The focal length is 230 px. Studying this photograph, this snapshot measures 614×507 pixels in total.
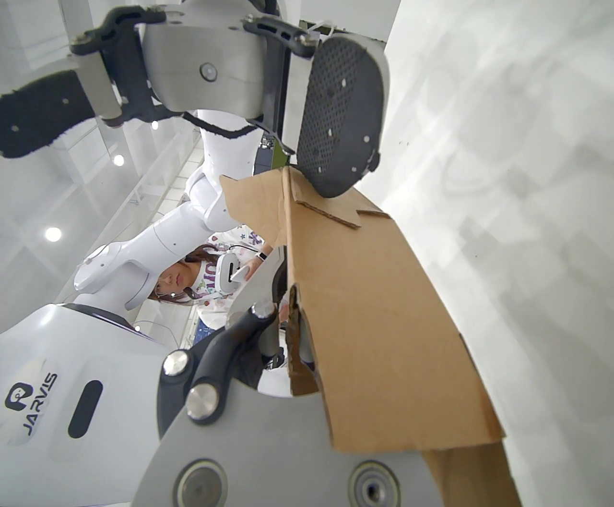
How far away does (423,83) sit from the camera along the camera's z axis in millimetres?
271

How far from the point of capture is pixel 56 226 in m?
3.546

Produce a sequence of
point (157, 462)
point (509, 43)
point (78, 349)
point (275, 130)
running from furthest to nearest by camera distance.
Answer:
1. point (78, 349)
2. point (509, 43)
3. point (275, 130)
4. point (157, 462)

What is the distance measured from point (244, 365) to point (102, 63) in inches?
5.10

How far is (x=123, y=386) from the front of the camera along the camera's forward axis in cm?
30.6

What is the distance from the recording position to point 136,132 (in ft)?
15.146

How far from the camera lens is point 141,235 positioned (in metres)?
0.438

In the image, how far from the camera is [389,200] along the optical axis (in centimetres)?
34.5

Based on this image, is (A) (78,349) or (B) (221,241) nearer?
(A) (78,349)

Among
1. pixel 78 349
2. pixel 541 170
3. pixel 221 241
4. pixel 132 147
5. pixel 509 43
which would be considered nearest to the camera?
pixel 541 170

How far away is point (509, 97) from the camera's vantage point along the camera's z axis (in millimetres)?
164

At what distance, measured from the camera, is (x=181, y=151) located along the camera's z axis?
5768 millimetres

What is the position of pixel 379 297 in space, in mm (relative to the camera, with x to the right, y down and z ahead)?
(24, 19, 73)

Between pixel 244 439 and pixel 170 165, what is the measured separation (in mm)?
6642

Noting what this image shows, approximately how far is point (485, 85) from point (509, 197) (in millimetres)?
105

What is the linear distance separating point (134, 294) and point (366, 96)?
0.553 metres

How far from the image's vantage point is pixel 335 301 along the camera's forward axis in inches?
2.58

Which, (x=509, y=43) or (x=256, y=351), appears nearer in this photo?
(x=256, y=351)

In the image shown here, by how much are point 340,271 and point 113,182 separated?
5.750 m

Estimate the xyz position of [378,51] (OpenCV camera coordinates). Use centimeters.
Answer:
(2.5, -6.2, 7.3)

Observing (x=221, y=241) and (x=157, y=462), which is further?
(x=221, y=241)

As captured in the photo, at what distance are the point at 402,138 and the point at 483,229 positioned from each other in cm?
18.9

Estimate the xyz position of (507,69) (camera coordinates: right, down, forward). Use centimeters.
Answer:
(16.2, -13.5, 16.5)
